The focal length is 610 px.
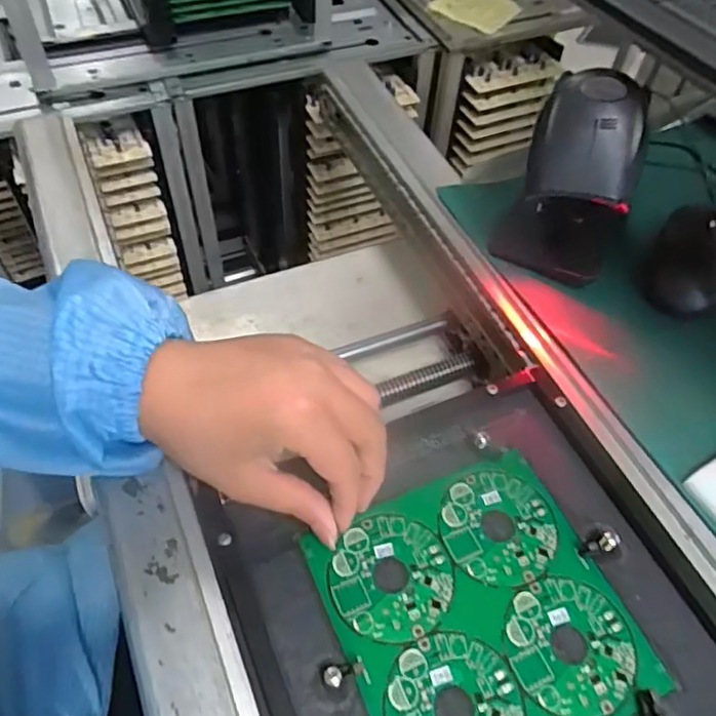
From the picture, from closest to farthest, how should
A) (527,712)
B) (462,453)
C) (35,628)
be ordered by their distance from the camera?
1. (527,712)
2. (462,453)
3. (35,628)

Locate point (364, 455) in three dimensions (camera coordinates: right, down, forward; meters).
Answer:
(0.004, 0.052, 0.320)

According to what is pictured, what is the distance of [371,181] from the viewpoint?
0.570 m

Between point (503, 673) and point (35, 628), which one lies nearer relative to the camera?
point (503, 673)

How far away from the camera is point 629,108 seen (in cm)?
36.4

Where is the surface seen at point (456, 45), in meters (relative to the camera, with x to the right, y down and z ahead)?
(0.118, -0.374, 0.725)

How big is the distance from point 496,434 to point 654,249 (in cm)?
21.2

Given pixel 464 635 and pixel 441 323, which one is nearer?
pixel 464 635

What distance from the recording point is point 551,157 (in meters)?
0.381

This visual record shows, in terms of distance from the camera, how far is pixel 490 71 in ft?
2.510

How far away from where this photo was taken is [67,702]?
1.238 ft

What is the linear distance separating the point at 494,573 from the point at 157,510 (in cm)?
18.8

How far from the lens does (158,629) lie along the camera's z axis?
0.974ft

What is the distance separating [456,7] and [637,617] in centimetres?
73.1

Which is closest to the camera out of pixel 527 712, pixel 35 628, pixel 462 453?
pixel 527 712

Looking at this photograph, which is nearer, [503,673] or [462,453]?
[503,673]

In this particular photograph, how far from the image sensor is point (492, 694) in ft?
0.974

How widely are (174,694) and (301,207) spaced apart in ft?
2.482

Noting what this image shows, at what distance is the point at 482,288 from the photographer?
45.4cm

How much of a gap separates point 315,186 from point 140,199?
0.711ft

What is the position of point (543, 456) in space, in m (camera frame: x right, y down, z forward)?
(0.116, 0.062, 0.378)

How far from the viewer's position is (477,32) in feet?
2.447

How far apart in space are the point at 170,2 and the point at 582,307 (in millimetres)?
532
